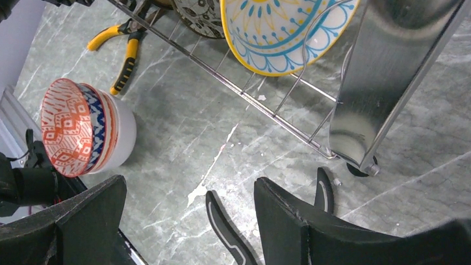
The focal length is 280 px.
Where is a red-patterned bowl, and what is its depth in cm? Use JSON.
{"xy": [66, 125], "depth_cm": 38.3}
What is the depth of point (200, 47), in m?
0.349
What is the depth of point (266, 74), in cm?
22.6
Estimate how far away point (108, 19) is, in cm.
45.1
